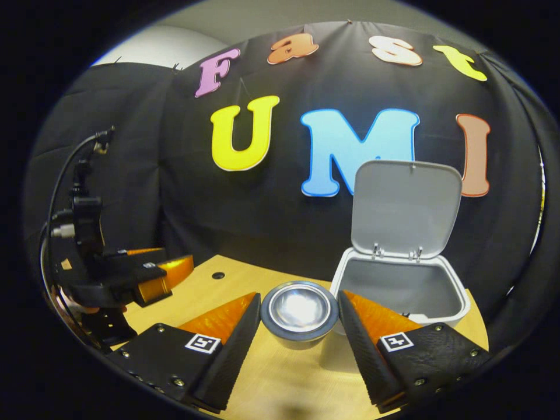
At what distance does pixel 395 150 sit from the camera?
0.41 m

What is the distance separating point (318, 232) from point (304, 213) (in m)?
0.08

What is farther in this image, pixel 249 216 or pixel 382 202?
pixel 249 216

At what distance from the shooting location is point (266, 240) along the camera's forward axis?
26.26 inches

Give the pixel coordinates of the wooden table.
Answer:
(280, 378)

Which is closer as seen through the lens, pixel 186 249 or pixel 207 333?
pixel 207 333

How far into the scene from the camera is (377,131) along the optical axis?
0.42 metres

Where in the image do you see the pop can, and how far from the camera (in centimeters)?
[299,312], 10.4 centimeters

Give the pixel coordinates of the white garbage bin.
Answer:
(398, 291)

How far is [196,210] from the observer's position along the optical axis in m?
0.77

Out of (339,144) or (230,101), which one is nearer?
(339,144)

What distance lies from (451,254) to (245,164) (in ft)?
2.59

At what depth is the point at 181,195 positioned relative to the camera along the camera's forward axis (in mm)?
763

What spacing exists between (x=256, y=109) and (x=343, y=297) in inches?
26.14

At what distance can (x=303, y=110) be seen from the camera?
0.51m

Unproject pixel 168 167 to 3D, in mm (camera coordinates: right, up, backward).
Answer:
(-529, 229, -741)

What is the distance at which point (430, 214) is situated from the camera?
0.781 ft

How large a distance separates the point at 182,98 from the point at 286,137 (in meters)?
0.62

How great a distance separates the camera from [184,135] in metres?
0.69

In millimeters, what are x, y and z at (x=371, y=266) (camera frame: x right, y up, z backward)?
(179, -127, -318)
